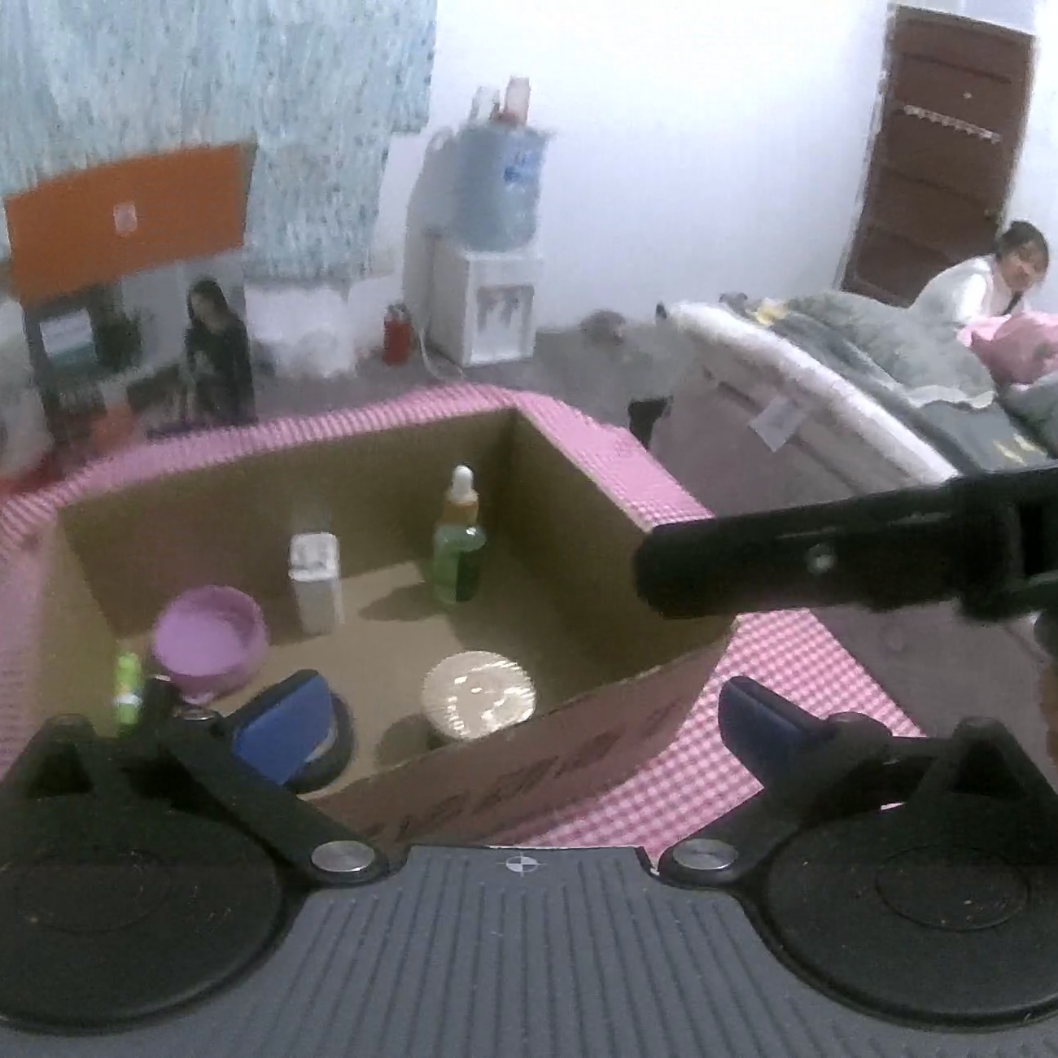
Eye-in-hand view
Operator: If a robot sorting these two by position mixed up its rule and ordered them left-to-right instead of right-to-left, which comes first, the gold-lidded jar or the purple lid?
(A) the purple lid
(B) the gold-lidded jar
Robot: A
Operator: Which side edge, right or left, could the white charger reach with the shorter sideways trip?
(A) left
(B) right
Robot: A
Operator: Which side of the purple lid is the midpoint between the gold-lidded jar and the purple lid, left or right?
(A) right
(B) left
Robot: A
